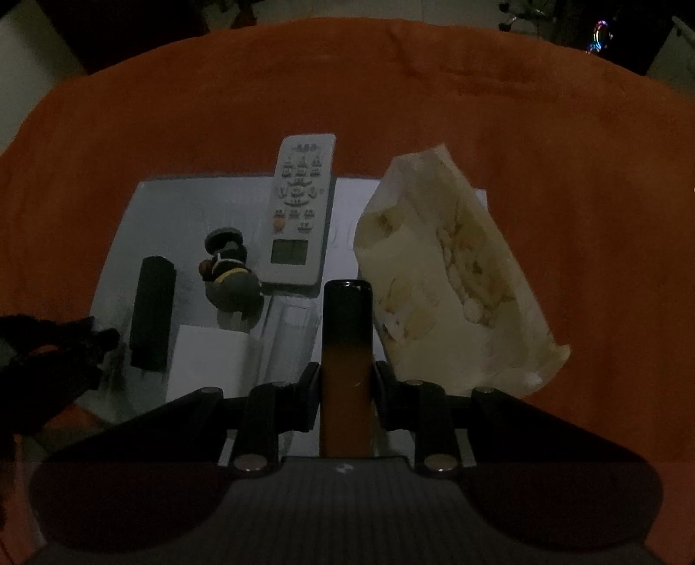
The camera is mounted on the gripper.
- Now find how far the point at (514, 232) is from the point at (232, 249). (in cm)
- around 24.0 cm
- Depth-wise, the point at (422, 221) or the point at (146, 141): which comes first?
- the point at (422, 221)
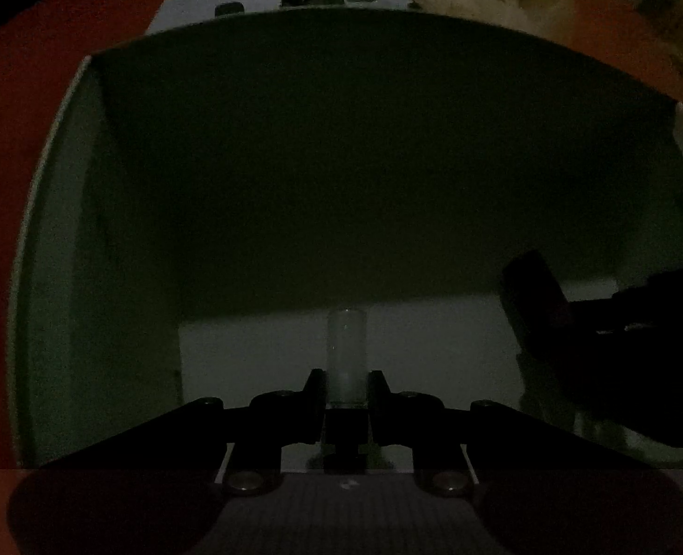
- Now find how far the point at (351, 166) is from the point at (173, 171). (in cm)
- around 10.4 cm
- Depth-wise, the point at (329, 240) or the point at (185, 158): which comes first?
- the point at (185, 158)
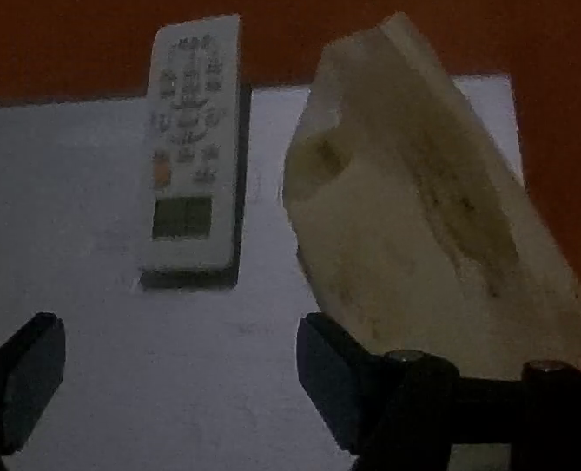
- Now find how far the point at (509, 206) is from the point at (111, 349). (in cm)
- around 18.2 cm
- Depth-wise, the point at (438, 222) or the point at (111, 349): which comes first?
- the point at (438, 222)
